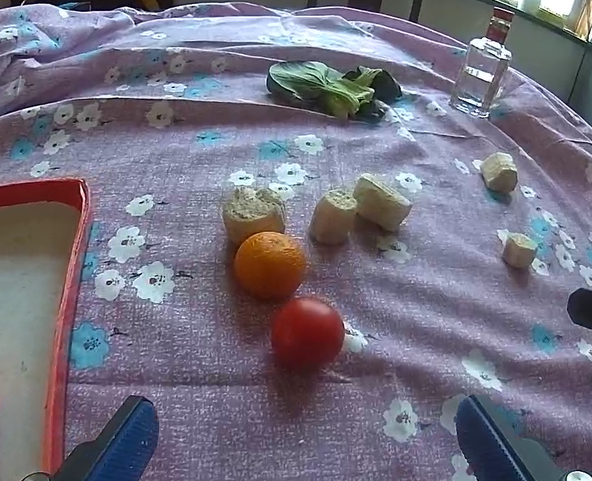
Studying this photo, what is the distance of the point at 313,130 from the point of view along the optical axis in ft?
1.112

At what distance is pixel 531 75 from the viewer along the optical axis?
144.5 cm

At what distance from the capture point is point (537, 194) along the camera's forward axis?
333 millimetres

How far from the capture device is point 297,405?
0.545 ft

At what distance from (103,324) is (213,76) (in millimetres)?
315

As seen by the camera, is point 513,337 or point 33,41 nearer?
point 513,337

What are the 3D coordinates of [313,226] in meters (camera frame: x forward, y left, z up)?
(0.239, -0.010, 0.008)

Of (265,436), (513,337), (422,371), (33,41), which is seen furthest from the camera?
(33,41)

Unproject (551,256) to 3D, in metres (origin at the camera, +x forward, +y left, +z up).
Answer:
(0.267, -0.197, -0.007)

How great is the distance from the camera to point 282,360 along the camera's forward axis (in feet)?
0.558

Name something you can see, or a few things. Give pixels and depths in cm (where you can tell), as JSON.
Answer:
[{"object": "red-rimmed white tray", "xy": [65, 259]}, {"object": "red tomato", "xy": [307, 332], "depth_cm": 16.7}]

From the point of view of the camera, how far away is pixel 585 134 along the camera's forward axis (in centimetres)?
44.2

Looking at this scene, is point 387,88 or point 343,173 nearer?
point 343,173

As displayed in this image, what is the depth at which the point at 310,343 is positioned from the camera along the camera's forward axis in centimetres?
16.6

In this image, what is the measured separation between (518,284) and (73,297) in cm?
26.7

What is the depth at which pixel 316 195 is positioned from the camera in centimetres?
27.6

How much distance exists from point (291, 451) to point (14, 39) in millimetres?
478

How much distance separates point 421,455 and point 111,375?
14.4cm
